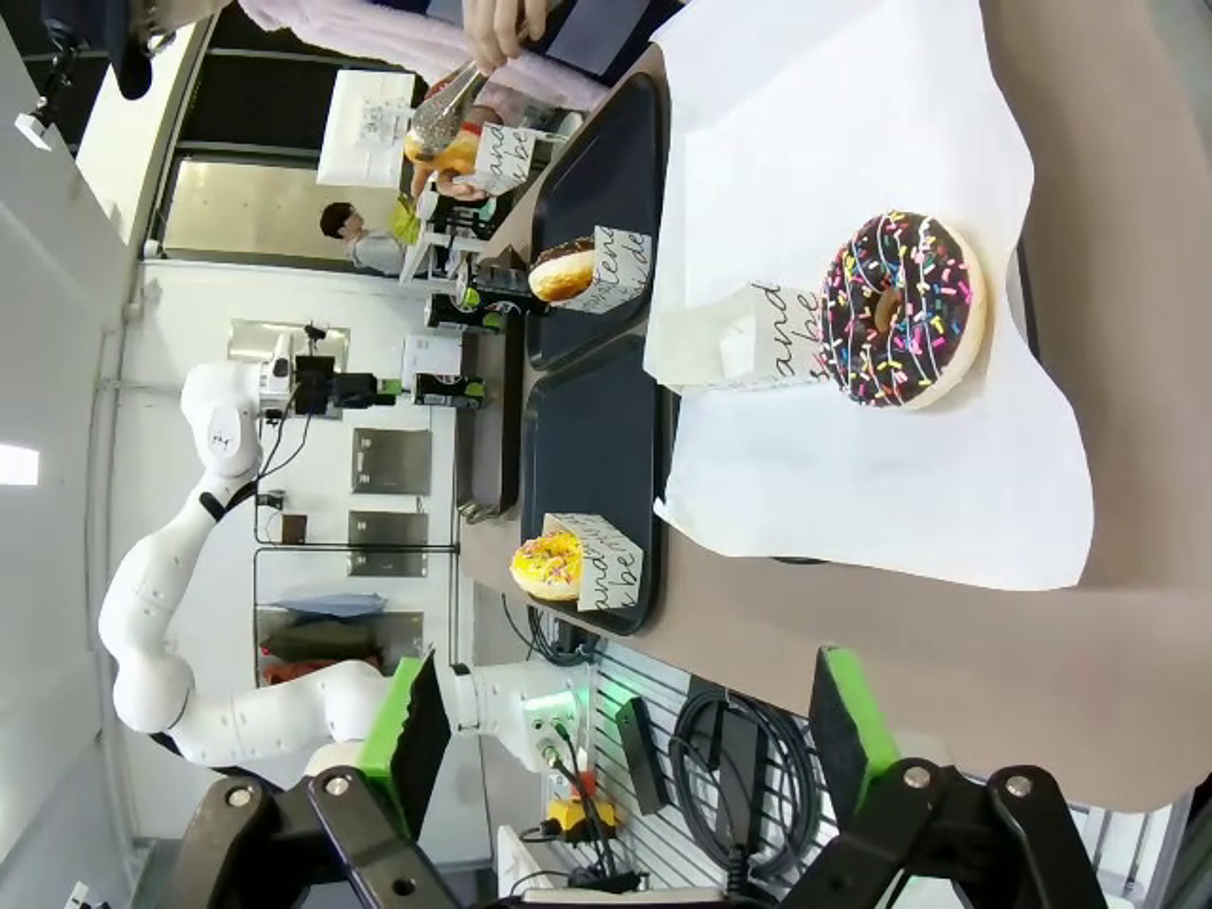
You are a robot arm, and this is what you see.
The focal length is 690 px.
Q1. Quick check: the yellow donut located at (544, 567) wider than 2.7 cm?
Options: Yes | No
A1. Yes

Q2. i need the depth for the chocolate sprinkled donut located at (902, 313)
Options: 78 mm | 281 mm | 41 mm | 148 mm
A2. 281 mm

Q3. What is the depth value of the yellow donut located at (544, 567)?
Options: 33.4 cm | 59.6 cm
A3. 59.6 cm

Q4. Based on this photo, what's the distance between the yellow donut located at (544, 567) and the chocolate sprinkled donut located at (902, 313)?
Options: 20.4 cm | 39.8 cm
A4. 39.8 cm

